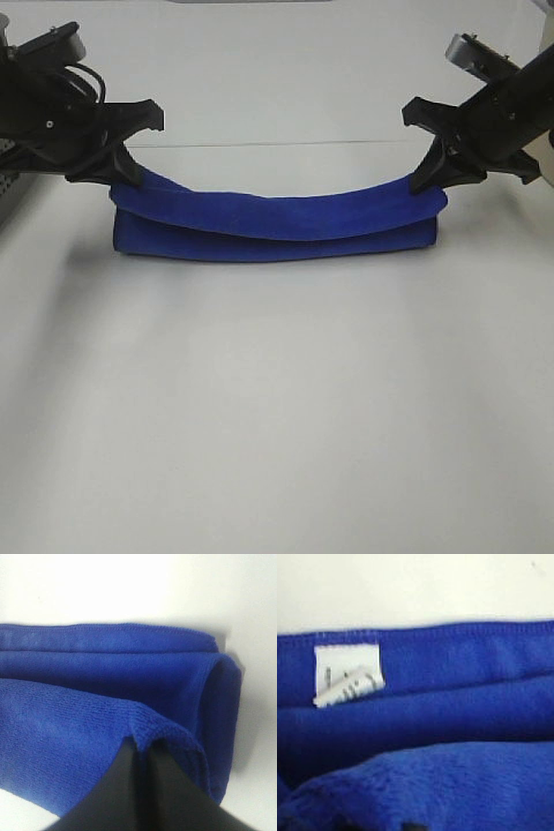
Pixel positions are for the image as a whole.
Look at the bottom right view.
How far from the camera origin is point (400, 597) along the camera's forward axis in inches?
9.65

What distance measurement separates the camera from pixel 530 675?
0.862 ft

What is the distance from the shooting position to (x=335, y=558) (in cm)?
23.6

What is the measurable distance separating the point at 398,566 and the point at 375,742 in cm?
7.3

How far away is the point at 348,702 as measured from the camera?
0.224 m

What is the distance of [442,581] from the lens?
255 mm

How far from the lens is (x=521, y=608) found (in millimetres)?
270

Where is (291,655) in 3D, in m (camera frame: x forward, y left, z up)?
(0.218, 0.043, 0.013)

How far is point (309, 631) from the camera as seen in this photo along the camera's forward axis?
22.6 centimetres

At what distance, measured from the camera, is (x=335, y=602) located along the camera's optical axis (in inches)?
9.15

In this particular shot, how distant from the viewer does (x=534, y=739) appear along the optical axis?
0.829 feet

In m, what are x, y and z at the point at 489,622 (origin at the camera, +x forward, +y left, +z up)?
(0.258, -0.030, 0.028)

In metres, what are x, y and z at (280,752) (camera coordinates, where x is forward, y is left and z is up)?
(0.201, 0.044, -0.019)

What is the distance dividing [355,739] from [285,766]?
2.7cm

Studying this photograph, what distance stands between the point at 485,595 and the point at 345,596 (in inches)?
2.45
